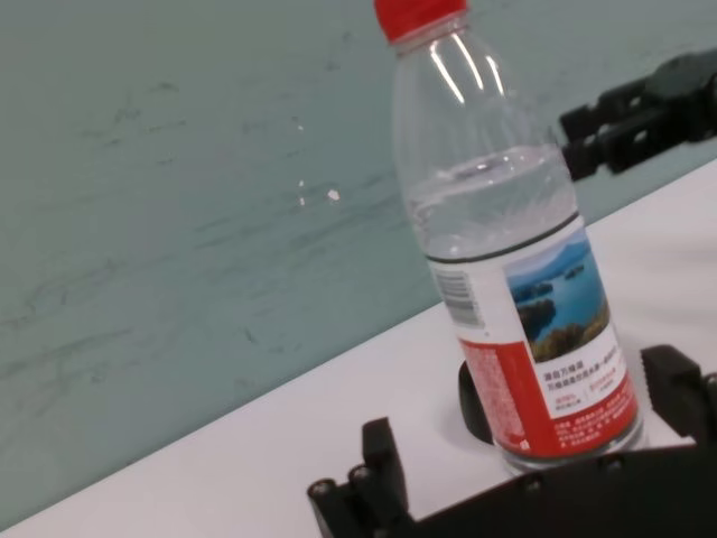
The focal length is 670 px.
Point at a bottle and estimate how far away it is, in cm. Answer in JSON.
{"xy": [486, 185], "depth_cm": 23.8}
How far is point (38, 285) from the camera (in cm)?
46.1
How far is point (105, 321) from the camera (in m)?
0.48
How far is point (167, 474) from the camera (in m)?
0.46
